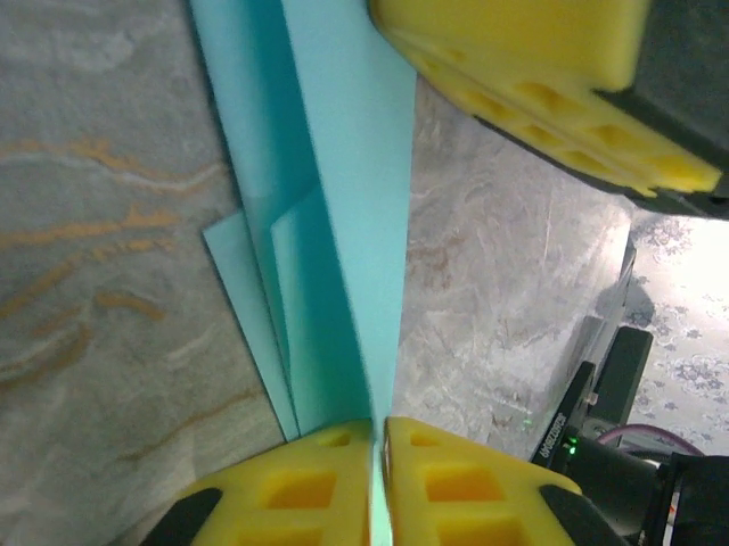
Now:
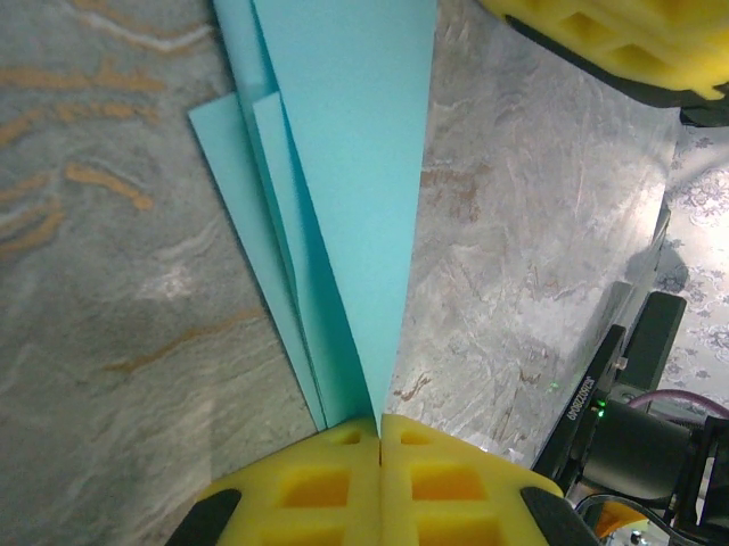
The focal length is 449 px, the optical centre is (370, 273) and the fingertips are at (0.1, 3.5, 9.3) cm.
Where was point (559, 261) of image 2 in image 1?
[528, 310]
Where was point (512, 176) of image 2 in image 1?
[481, 243]
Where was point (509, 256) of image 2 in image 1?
[480, 313]
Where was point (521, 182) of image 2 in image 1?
[490, 247]
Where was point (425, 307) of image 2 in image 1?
[401, 370]
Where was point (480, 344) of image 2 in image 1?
[453, 396]
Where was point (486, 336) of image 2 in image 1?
[459, 388]
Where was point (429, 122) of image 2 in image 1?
[405, 210]
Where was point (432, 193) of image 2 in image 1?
[408, 270]
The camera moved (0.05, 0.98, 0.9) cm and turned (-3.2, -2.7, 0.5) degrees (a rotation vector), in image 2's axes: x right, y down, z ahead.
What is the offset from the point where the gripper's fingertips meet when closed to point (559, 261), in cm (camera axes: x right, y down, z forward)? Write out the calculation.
In image 1: (528, 310)
Lens distortion: small
Corrected for the turn = (528, 310) rotated by (3.2, 2.7, -0.5) degrees = (552, 284)
Disparity in y = 284 - 261 = 23 px
Pixels from centre = 284 - 273 = 11 px
Depth = (focal length · move down - pixels from centre · move ahead) / disparity = (449 · 0.98 - 11 · 0.9) / 23 = (440.02 - 9.9) / 23 = 430.12 / 23 = 18.7 cm
Right of the camera = (x - centre x) · depth / focal length = (559 - 370) · 18.7 / 449 = 7.9 cm
Down from the camera = (y - centre y) · depth / focal length = (261 - 273) · 18.7 / 449 = -0.5 cm
From the fingertips = (right, down, depth) - fingertips = (7.9, -0.5, 18.7) - (0.1, 3.5, 9.3) = (7.8, -4.0, 9.4) cm
Would the fingertips close on that exact spot? no
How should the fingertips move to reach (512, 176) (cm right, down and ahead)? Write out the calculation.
In image 1: (481, 243)
Lens distortion: small
Corrected for the turn = (481, 243) rotated by (3.2, 2.7, -0.5) degrees = (504, 216)
Disparity in y = 216 - 176 = 40 px
Pixels from centre = 216 - 273 = -57 px
Depth = (focal length · move down - pixels from centre · move ahead) / disparity = (449 · 0.98 - (-57) · 0.9) / 40 = (440.02 - (-51.3)) / 40 = 491.32 / 40 = 12.3 cm
Right of the camera = (x - centre x) · depth / focal length = (512 - 370) · 12.3 / 449 = 3.9 cm
Down from the camera = (y - centre y) · depth / focal length = (176 - 273) · 12.3 / 449 = -2.7 cm
From the fingertips = (right, down, depth) - fingertips = (3.9, -2.7, 12.3) - (0.1, 3.5, 9.3) = (3.8, -6.2, 3.0) cm
Would the fingertips close on that exact spot? no
